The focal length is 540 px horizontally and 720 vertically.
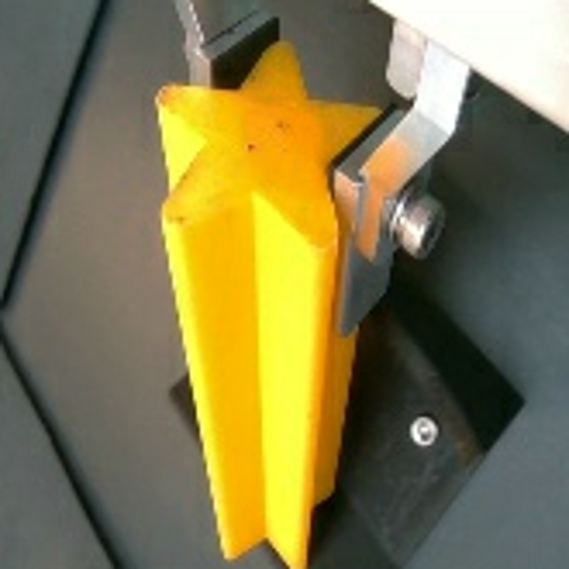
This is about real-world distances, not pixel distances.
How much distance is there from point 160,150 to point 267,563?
0.602 ft

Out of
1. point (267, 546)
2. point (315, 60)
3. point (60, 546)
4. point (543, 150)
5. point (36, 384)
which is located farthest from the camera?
point (36, 384)

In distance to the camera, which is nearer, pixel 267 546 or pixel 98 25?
pixel 267 546

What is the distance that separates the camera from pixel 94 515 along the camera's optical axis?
349 mm

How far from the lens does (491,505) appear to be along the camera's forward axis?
0.22 metres

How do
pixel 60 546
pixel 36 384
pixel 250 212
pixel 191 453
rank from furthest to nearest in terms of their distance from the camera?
pixel 36 384 > pixel 60 546 > pixel 191 453 > pixel 250 212

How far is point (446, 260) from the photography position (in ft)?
0.75

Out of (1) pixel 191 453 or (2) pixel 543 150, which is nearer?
(2) pixel 543 150

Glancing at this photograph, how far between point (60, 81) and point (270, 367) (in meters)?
0.27

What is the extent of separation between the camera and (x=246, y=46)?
0.472ft

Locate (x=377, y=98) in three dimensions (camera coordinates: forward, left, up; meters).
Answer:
(0.244, -0.041, 0.061)

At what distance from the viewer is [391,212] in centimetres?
11.2

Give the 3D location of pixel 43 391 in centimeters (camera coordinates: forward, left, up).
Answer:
(37.7, 17.4, -5.8)

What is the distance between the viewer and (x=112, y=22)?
332 millimetres

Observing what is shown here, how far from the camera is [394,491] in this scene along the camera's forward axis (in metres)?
0.23

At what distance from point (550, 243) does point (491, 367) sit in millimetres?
42

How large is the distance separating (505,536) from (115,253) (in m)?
0.25

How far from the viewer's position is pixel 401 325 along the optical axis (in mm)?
181

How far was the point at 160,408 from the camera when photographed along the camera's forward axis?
0.32 m

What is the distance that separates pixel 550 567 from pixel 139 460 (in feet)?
0.75

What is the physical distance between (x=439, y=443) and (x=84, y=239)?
9.60 inches

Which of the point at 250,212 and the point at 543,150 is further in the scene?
the point at 543,150

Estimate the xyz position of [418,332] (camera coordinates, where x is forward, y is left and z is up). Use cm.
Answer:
(18.8, -4.7, -1.3)
